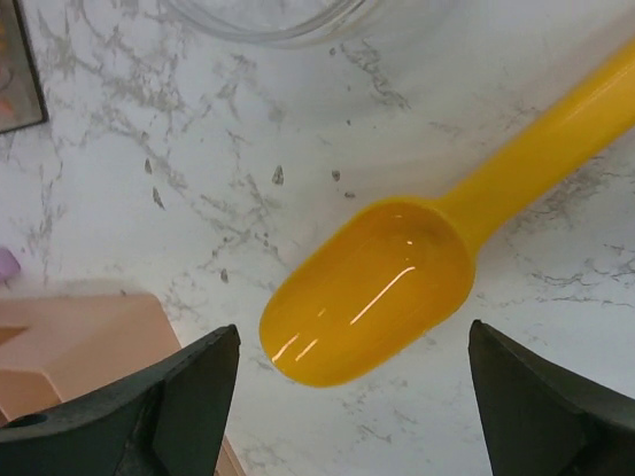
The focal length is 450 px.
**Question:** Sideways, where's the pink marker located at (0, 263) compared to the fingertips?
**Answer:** left by 29.0 cm

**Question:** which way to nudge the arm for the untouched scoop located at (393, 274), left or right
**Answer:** right

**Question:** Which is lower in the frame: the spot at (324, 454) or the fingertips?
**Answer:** the spot at (324, 454)

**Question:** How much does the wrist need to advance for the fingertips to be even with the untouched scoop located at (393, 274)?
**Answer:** around 5.5 cm

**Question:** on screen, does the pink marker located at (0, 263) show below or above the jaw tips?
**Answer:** above

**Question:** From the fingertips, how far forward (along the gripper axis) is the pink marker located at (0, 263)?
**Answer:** around 16.0 cm

